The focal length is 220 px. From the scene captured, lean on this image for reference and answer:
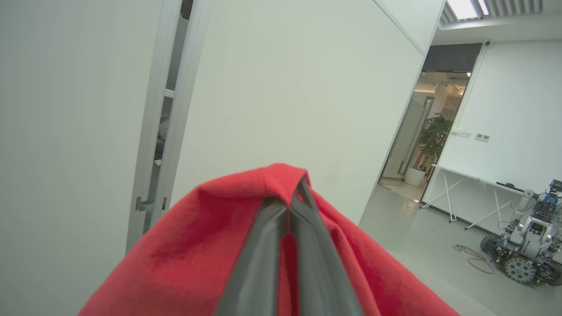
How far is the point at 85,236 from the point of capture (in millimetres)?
466

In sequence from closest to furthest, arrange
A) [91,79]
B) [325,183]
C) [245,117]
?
[91,79], [245,117], [325,183]

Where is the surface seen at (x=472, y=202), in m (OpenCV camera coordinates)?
(2.665, 0.639, 2.900)

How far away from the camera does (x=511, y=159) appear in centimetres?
257.2

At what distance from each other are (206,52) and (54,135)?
1.117 feet

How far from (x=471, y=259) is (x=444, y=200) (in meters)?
1.397

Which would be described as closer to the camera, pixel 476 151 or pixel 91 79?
pixel 91 79

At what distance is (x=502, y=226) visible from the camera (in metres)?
2.618

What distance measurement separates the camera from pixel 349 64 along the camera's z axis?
734 mm

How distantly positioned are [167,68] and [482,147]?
3793 mm

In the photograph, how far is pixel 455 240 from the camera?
2.296 meters

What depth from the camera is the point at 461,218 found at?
2.979m

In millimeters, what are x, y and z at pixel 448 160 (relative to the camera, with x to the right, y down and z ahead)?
(2484, 50, 3129)

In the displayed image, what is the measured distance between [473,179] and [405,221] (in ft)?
4.463

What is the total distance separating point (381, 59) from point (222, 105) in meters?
0.658

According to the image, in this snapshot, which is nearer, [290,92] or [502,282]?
[290,92]

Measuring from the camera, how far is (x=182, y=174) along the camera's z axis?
1.809 feet

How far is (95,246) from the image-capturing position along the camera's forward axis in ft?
1.589

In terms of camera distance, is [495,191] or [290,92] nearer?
[290,92]

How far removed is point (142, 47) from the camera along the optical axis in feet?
1.385

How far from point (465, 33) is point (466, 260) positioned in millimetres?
2878

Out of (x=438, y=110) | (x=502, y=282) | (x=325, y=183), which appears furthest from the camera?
(x=438, y=110)

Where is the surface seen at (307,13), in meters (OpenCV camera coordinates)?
(0.073, -0.391, 0.578)
